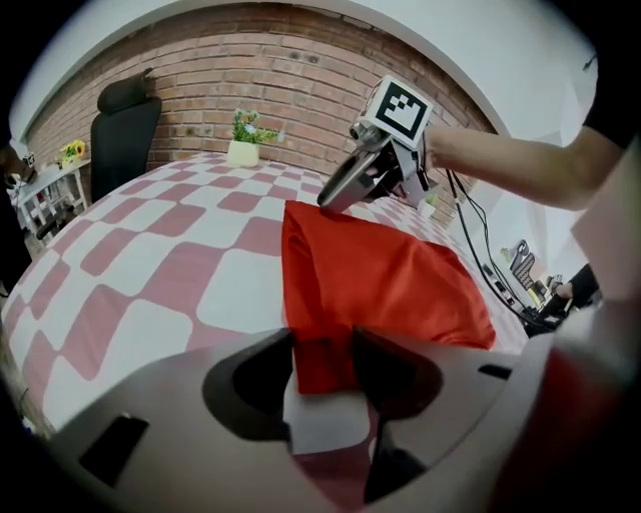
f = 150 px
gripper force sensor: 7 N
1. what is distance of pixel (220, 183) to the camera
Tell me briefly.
Looks like 11.1 inches.
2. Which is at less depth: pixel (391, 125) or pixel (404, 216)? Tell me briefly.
I'd say pixel (391, 125).
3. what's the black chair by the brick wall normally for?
sitting on
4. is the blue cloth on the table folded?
The cloth on the table is red, not blue, and it does look folded over.
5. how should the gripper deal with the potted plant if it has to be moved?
Grip it by the pot rather than the leaves and keep it upright.
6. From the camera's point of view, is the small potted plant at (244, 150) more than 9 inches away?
Yes.
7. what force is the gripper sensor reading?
The gripper force sensor reads 7 N.
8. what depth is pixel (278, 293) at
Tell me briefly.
About 5.4 inches.
